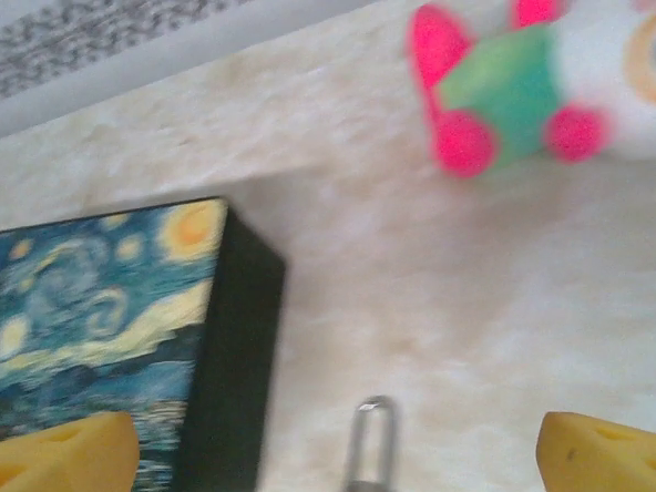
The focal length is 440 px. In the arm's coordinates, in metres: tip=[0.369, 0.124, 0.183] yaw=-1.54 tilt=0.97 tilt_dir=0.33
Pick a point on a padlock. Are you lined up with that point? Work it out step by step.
Padlock: pixel (367, 488)
Spot straight below the gripper: (459, 465)
Offset right in the picture ≈ -0.053 m
Offset up in the picture ≈ -0.010 m
Picture right, in the arm's axes = (cos(yaw), sin(yaw)) = (cos(-1.54), sin(-1.54)) = (0.031, -1.000)
Picture up, in the arm's axes = (-sin(yaw), cos(yaw)) = (1.000, 0.031)
Move = offset right · picture right + offset up · picture up = -0.053 · (0.031, -1.000) + (-0.010) · (1.000, 0.031) = (-0.012, 0.053) m
Target = tip + move = (0.369, 0.124) + (-0.012, 0.053) = (0.357, 0.177) m
Distance to move = √((-0.012)² + 0.053²) = 0.054 m
Lined up (within 0.02 m)? 0.054 ≥ 0.02, so no
